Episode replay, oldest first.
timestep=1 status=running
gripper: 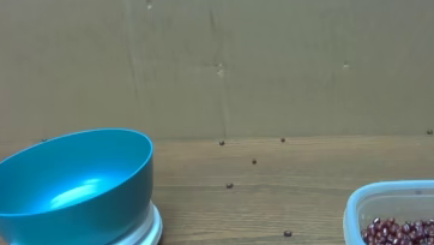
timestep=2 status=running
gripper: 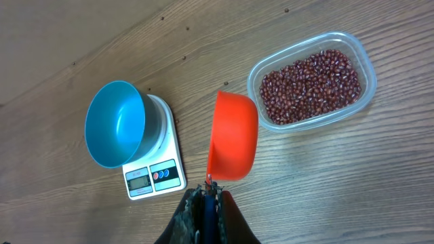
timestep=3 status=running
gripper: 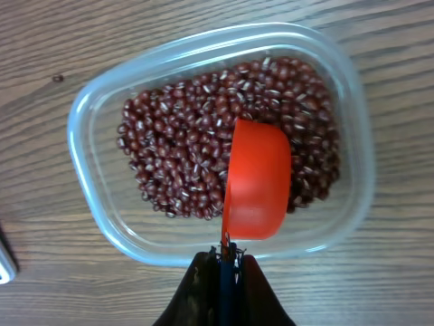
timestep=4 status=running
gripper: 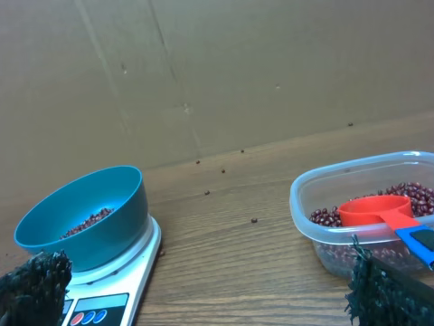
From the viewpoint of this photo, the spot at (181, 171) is 61.6 centimeters away.
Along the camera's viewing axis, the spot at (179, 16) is 53.4 centimeters out.
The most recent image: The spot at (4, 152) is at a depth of 71.9 centimeters.
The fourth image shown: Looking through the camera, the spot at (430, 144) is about 44.6 centimeters away.
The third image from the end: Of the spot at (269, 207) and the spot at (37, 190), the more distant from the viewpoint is the spot at (37, 190).
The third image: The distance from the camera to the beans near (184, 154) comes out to 18.5 centimeters.
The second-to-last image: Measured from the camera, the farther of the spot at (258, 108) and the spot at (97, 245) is the spot at (97, 245).
